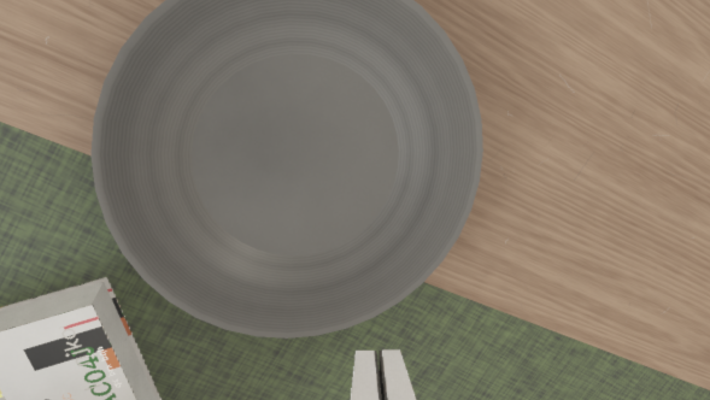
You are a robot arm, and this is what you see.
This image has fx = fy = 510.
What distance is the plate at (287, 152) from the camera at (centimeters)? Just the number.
25.0
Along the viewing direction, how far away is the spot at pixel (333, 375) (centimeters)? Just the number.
30.2
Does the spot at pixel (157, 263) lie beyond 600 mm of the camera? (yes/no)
No.
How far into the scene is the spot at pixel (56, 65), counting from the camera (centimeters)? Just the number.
22.0
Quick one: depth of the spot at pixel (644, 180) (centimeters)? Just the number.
30.7
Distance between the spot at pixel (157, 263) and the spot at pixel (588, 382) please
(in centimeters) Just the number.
29.4
